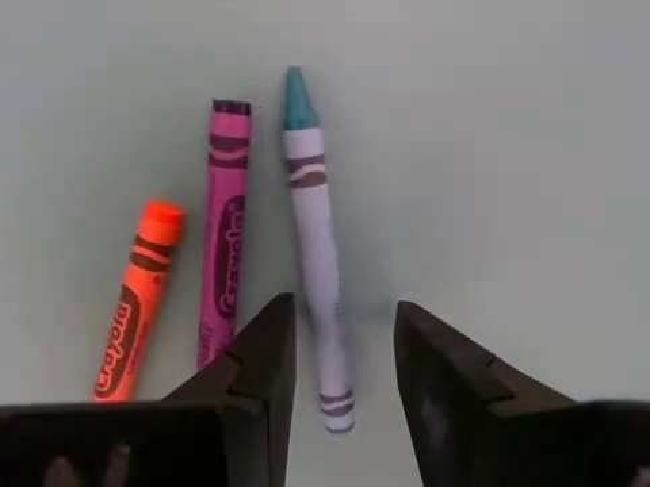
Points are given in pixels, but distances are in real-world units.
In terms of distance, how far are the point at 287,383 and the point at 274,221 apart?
1.46 inches

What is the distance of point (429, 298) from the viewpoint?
0.110 metres

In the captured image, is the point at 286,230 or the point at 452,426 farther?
the point at 286,230

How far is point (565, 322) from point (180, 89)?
112 mm

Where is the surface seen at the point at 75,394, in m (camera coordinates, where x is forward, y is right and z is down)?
(0.105, -0.062, 0.038)

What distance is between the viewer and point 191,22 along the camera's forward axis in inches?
3.43

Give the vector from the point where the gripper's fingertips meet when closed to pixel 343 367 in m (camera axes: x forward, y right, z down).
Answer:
(0.003, -0.001, 0.013)

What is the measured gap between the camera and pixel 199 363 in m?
0.104

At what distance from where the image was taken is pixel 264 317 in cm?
8.8

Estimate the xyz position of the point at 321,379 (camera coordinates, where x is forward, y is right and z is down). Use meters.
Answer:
(0.113, -0.001, 0.035)

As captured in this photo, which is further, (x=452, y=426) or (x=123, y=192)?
(x=123, y=192)

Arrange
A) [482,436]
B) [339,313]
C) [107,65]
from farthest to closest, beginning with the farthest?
[339,313]
[107,65]
[482,436]

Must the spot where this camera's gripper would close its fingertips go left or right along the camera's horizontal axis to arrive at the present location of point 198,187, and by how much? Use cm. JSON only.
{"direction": "left", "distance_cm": 3.4}

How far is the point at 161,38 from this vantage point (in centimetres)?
8.6

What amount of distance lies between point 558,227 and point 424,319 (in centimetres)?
4.6

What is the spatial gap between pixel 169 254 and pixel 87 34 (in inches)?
1.86

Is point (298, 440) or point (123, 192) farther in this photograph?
point (298, 440)

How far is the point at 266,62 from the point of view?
91 millimetres

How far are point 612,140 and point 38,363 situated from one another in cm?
14.7

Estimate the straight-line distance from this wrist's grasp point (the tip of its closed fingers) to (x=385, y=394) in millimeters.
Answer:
27

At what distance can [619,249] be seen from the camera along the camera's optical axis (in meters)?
0.115

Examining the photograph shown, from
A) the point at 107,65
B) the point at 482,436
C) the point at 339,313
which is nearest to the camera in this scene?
the point at 482,436

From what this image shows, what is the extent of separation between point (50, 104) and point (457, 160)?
8.8cm

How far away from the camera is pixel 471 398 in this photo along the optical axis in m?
0.067

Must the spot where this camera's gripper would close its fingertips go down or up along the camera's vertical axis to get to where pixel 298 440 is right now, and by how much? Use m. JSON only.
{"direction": "down", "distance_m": 0.035}

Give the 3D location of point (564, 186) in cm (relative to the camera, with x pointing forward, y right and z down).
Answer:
(10.8, 5.8, -1.4)

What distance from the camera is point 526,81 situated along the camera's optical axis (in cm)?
10.0
